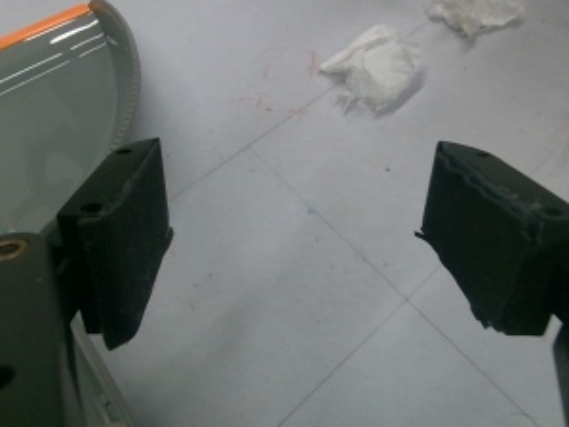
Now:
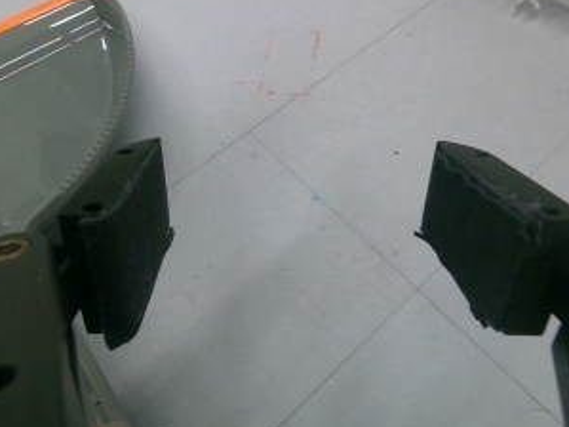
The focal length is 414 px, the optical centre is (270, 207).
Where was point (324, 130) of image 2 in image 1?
[319, 146]
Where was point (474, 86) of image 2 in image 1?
[461, 108]
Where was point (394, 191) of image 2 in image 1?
[385, 206]
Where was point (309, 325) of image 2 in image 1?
[304, 332]
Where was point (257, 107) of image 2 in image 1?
[256, 123]
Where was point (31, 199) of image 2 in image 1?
[36, 208]
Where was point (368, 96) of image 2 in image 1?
[361, 115]
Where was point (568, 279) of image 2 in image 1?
on the gripper
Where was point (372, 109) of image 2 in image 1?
[364, 127]
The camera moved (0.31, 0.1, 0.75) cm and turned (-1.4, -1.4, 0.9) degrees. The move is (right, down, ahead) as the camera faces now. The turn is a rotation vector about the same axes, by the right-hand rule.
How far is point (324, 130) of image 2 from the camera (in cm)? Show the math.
Same point in image 1: (319, 146)
Lens distortion: small
With the camera's turn undone = (319, 146) rotated by (1.4, 1.4, -0.9) degrees = (328, 135)
Parallax in y = 135 - 130 = 5 px, too small to triangulate
Depth: about 17.3 cm
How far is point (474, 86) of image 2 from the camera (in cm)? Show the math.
Same point in image 1: (461, 108)
Lens distortion: small
With the camera's turn undone = (461, 108) rotated by (1.4, 1.4, -0.9) degrees = (473, 93)
Parallax in y = 93 - 86 = 7 px, too small to triangulate
Depth: about 18.0 cm
